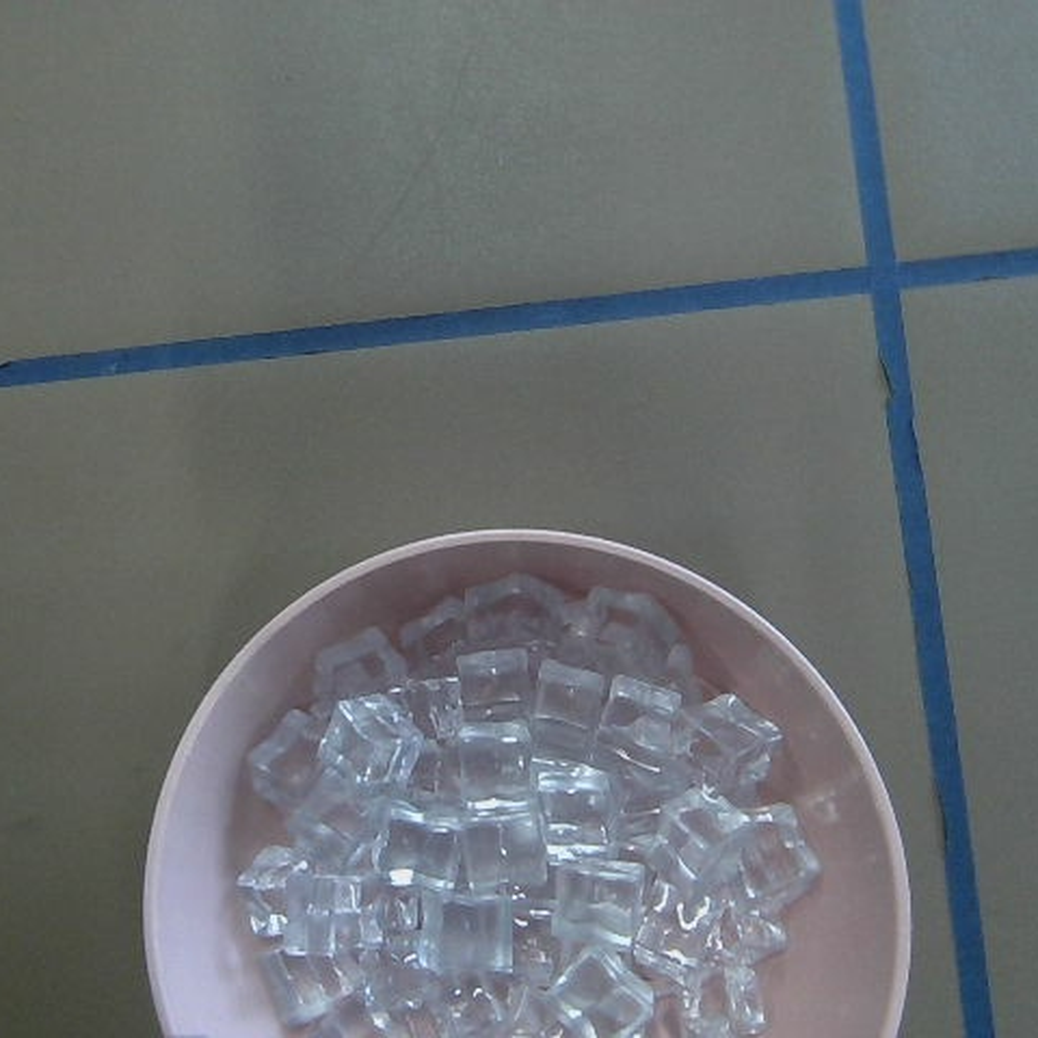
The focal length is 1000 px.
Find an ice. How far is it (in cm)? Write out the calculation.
Location: (275, 866)
Endpoints: (251, 925), (282, 849)
Size in the image = √((282 − 251)² + (925 − 849)²) = 82 px
Real size ≈ 2.5 cm
Depth = focal length × real size / size in the image = 1000 × 2.5 / 82 = 30.5 cm
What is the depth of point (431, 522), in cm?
37.3
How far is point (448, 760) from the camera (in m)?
0.310
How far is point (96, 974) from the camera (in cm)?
36.9
